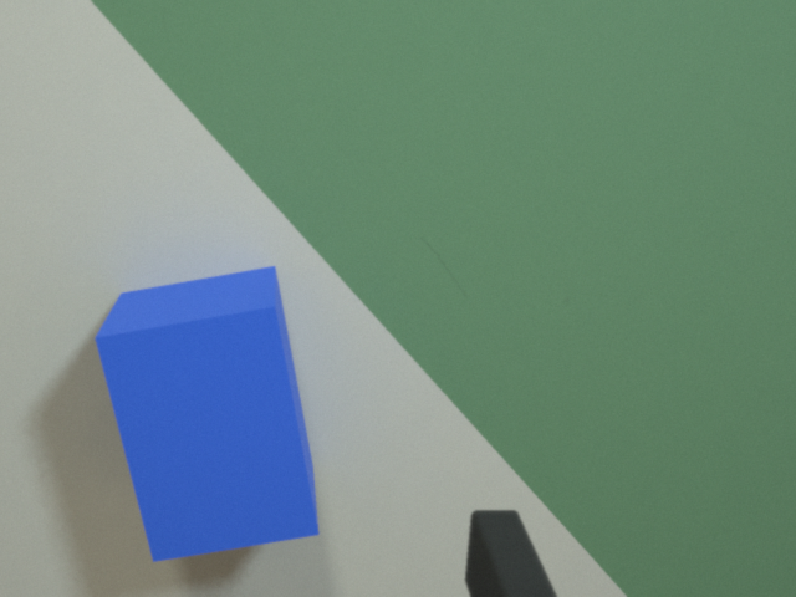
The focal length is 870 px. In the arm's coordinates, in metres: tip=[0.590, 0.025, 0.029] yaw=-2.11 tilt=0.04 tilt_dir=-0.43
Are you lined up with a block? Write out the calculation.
Block: at (210, 413)
Going straight down, the gripper lands at: (229, 350)
Offset right in the picture ≈ -0.006 m
Offset up in the picture ≈ -0.016 m
Picture right, in the arm's axes = (cos(yaw), sin(yaw)) = (cos(-2.11), sin(-2.11)) = (-0.513, -0.858)
Picture up, in the arm's axes = (-sin(yaw), cos(yaw)) = (0.858, -0.513)
Move = offset right × picture right + offset up × picture up = -0.006 × (-0.513, -0.858) + (-0.016) × (0.858, -0.513) = (-0.011, 0.013) m
New position = tip + move = (0.590, 0.025) + (-0.011, 0.013) = (0.579, 0.038) m
Length of the move = √((-0.011)² + 0.013²) = 0.017 m
Lined up (within 0.02 m)? 0.017 < 0.02, so yes
